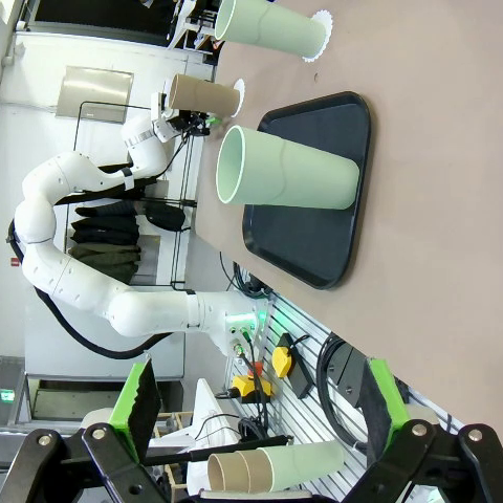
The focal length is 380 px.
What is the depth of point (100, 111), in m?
3.75
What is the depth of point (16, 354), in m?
4.08
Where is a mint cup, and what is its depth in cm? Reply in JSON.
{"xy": [264, 168], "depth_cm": 38.3}
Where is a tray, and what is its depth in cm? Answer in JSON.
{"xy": [306, 241], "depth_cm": 55.6}
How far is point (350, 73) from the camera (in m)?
0.47
